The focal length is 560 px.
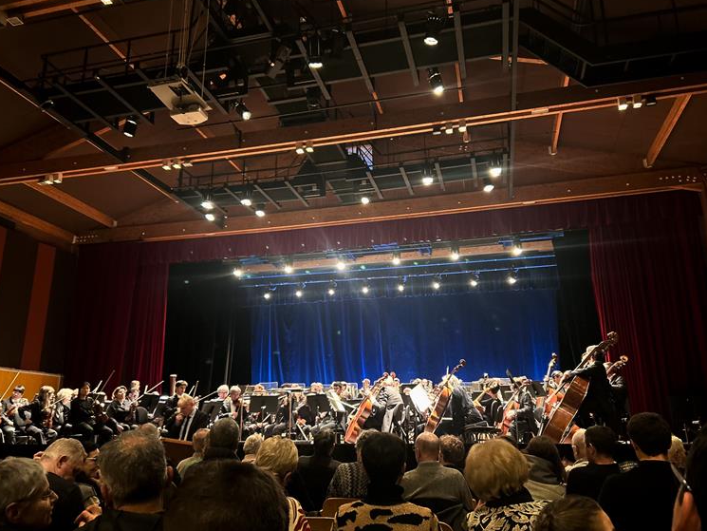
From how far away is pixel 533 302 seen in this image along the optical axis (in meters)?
14.4

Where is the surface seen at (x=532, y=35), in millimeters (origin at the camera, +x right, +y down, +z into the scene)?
(2204, -2822, 6880)

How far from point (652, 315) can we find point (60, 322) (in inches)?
477

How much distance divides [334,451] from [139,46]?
6363 millimetres

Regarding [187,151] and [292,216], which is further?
[292,216]

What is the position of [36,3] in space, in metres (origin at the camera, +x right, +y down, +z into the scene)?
(-3.34, -2.76, 5.88)

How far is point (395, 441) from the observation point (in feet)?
7.11

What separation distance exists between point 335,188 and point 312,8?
3.22 m

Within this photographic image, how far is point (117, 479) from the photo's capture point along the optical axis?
1.75 metres

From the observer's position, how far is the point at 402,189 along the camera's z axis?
11260 mm

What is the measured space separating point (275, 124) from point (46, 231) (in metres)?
6.03

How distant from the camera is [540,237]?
12033mm

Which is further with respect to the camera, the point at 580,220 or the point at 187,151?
the point at 580,220

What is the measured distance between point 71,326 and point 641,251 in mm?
11884

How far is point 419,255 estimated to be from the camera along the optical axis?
42.5ft

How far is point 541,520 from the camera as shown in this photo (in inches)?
60.4

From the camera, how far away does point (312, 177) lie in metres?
9.63

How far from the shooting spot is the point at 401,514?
76.6 inches

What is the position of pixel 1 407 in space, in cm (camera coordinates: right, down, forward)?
(-512, 206, 807)

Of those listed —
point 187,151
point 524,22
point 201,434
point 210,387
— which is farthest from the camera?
point 210,387

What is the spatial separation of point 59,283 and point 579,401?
36.4 ft

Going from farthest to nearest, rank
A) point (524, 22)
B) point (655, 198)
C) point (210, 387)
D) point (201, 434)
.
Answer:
point (210, 387) > point (655, 198) > point (524, 22) > point (201, 434)

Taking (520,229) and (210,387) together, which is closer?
(520,229)
